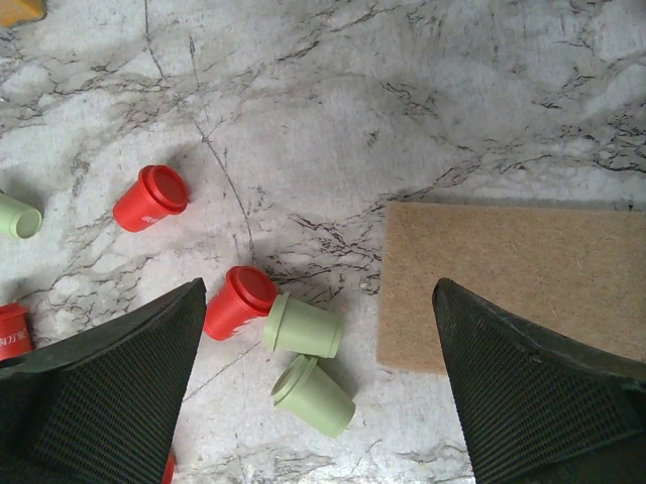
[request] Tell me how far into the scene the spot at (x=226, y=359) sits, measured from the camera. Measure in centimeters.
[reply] approximately 26.2 centimeters
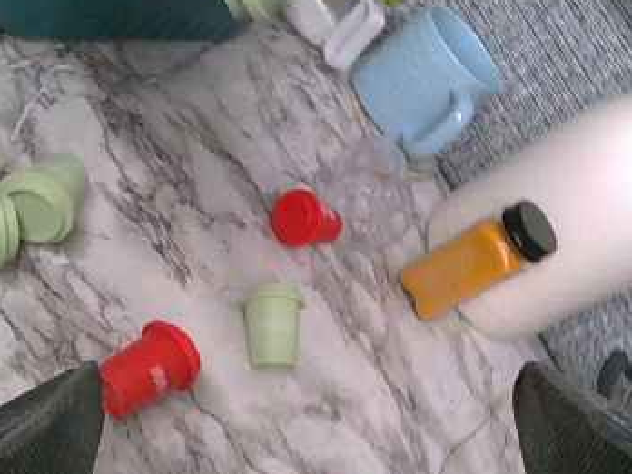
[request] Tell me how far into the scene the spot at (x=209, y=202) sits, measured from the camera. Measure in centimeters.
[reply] approximately 43.7 centimeters
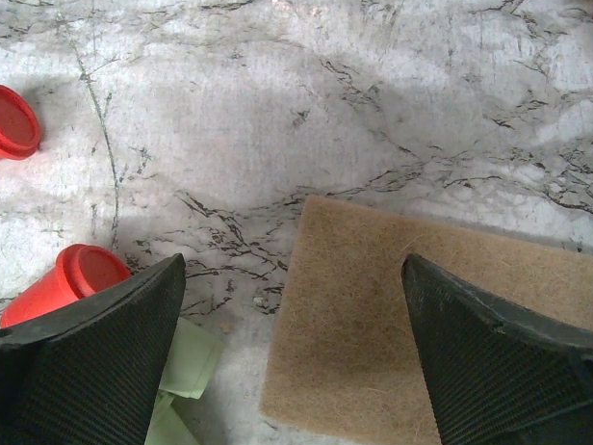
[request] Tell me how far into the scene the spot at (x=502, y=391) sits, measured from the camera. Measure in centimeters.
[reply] approximately 7.9 centimeters
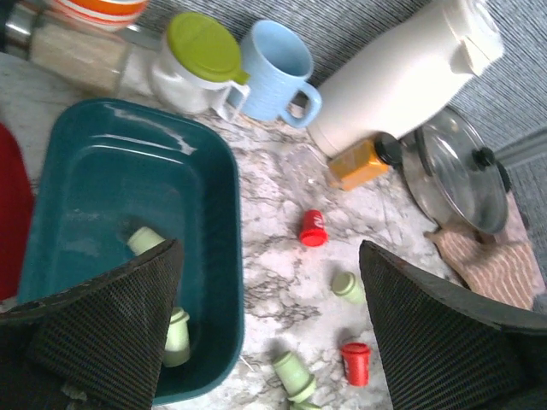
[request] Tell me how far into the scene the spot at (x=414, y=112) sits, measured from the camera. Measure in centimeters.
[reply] approximately 43.1 centimeters
